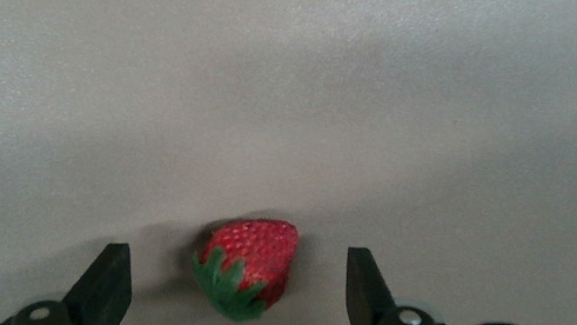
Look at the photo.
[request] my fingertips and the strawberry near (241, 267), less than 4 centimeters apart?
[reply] Yep.
